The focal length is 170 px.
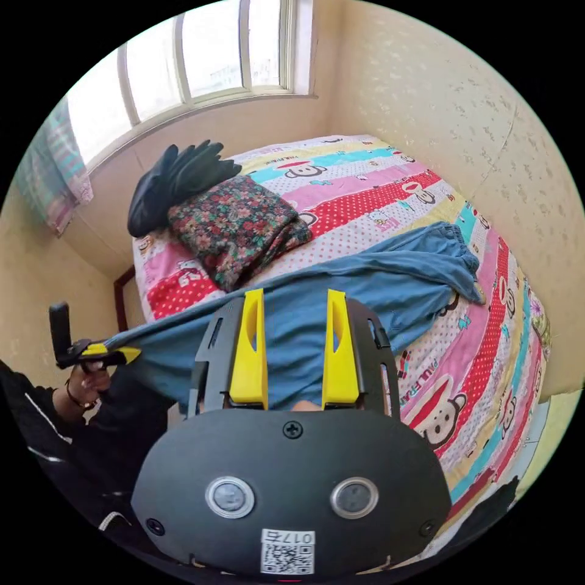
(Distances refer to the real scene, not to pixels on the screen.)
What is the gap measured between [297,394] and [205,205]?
0.478 m

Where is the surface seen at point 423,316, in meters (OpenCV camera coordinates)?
(0.296, 0.043, 0.315)

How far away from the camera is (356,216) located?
457 millimetres

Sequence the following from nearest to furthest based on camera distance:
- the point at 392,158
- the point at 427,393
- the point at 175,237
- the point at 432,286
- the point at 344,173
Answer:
1. the point at 427,393
2. the point at 432,286
3. the point at 175,237
4. the point at 344,173
5. the point at 392,158

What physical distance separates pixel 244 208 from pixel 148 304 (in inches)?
13.54

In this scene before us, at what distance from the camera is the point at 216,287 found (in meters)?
0.355

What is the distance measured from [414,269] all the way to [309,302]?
0.882 ft

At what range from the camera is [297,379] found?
282mm

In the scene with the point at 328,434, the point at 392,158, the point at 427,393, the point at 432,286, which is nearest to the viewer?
the point at 328,434

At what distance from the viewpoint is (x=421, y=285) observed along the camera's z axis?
34.1 cm

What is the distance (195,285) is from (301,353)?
27.4 centimetres

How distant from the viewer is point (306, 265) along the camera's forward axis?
38.0 cm

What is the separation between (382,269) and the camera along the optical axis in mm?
348

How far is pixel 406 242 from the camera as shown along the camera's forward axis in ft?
1.341

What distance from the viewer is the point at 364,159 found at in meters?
0.677

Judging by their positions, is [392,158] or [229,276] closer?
[229,276]

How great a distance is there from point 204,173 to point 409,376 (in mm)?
737

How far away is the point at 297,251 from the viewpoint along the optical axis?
0.398m

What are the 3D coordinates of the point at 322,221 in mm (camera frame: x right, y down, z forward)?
(84, -209, 439)

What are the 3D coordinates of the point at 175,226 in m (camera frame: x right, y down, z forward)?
(-0.288, -0.174, 0.344)

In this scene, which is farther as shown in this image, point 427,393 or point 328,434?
point 427,393

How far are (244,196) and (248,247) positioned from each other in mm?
173

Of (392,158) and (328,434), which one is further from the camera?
(392,158)
